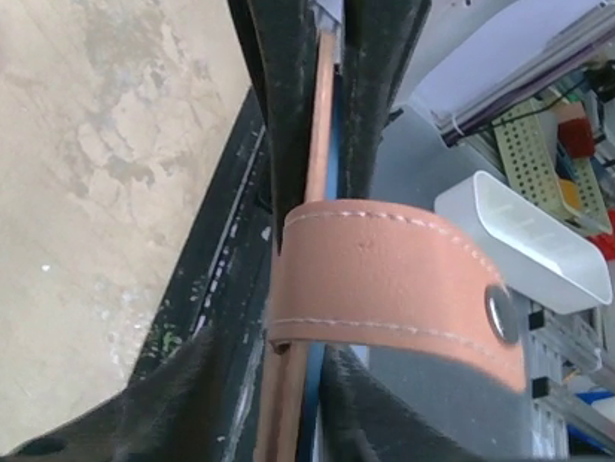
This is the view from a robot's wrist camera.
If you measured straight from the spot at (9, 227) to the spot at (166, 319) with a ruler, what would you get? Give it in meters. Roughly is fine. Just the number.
0.15
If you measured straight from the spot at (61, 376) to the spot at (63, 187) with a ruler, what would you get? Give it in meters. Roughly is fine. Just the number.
0.16
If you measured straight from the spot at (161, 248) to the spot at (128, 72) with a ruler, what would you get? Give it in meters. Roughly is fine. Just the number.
0.19
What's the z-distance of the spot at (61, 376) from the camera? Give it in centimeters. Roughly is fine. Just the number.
42
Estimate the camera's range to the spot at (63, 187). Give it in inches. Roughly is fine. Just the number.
19
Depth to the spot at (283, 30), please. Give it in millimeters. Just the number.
110
